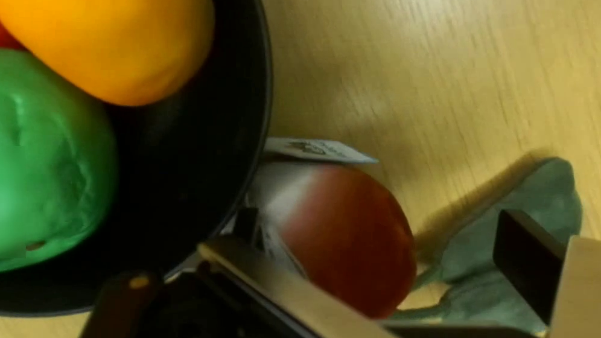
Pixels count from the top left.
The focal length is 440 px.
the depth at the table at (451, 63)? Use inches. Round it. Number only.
8
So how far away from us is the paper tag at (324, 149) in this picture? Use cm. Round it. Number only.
19
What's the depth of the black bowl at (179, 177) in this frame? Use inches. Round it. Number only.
8
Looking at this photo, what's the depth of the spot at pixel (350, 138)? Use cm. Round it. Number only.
21
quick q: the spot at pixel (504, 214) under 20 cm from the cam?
Yes.
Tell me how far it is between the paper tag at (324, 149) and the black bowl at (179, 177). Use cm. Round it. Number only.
6
